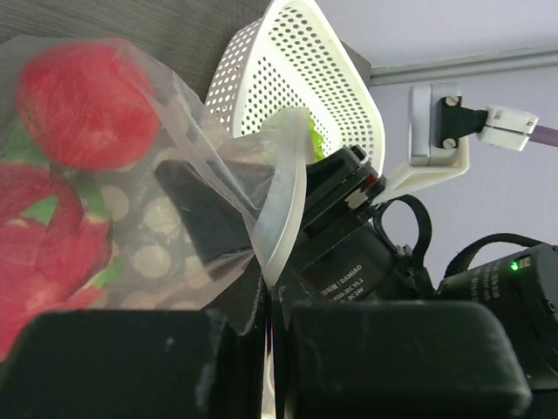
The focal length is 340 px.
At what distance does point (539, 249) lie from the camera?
0.462ft

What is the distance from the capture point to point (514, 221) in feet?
2.055

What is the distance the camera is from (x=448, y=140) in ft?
0.534

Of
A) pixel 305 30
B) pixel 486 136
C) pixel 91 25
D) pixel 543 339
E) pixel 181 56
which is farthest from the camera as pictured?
pixel 305 30

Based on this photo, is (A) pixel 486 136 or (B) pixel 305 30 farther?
(B) pixel 305 30

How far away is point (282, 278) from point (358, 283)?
9.0 cm

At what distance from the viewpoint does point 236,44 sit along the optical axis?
0.372 meters

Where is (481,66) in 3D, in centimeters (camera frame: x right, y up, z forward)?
(37.7, 27.0, 63.3)

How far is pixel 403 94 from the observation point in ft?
2.418

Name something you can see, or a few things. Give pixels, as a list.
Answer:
- white strip [283, 218]

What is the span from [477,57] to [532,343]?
66.0 centimetres

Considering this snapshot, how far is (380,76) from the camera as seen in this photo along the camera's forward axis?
0.744 m

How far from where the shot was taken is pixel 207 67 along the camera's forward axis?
384mm

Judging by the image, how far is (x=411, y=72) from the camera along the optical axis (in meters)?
0.708

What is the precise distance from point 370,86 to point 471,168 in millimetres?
281

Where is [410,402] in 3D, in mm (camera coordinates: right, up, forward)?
(11, -16, 29)

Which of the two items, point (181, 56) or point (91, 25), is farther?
point (181, 56)

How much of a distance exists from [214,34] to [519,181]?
58.3 centimetres
